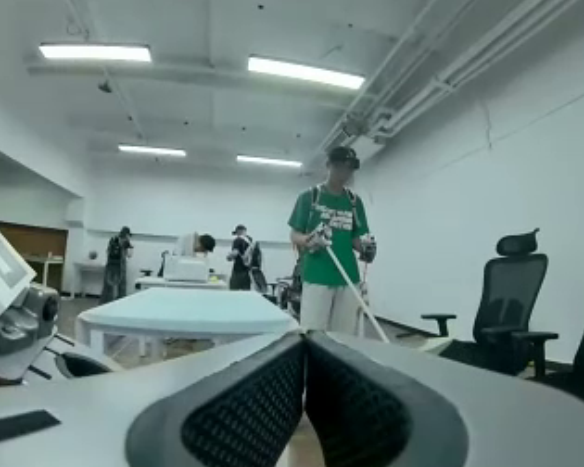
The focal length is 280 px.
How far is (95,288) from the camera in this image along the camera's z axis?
5016 millimetres

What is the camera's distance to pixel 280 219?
20.011ft

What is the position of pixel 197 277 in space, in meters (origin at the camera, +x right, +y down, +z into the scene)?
(-0.976, 0.462, 2.848)

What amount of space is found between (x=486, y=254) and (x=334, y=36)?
300.2 centimetres

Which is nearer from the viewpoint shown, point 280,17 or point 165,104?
point 280,17

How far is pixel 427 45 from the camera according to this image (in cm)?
240.8

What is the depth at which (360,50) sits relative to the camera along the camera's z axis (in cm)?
297.4

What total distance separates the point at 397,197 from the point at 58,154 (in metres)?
6.199

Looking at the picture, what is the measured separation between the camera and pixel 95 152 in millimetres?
5387

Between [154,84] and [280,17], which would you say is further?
[154,84]

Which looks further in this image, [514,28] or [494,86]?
[494,86]

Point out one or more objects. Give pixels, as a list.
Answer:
- light blue table (184, 319)

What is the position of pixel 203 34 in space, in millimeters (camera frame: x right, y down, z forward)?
(-1114, -2370, 2793)

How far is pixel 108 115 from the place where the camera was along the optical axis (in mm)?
4293

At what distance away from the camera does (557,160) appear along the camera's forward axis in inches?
67.30

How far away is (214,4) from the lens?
7.864ft

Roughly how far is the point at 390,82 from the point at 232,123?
2.704 metres

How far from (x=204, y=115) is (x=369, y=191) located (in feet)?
10.471
